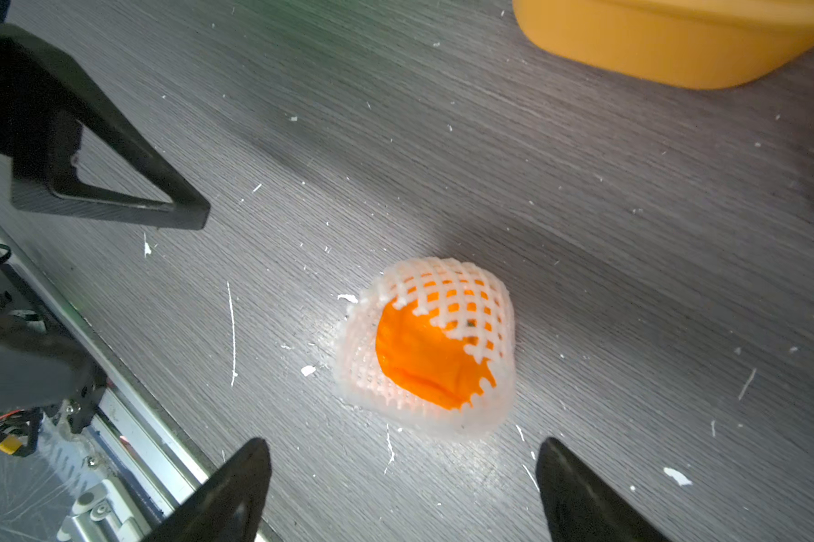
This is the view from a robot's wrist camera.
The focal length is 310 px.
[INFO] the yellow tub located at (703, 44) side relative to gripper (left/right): right
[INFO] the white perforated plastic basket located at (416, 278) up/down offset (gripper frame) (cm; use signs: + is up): 2
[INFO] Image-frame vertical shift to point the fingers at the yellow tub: up
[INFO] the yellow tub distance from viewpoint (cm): 12
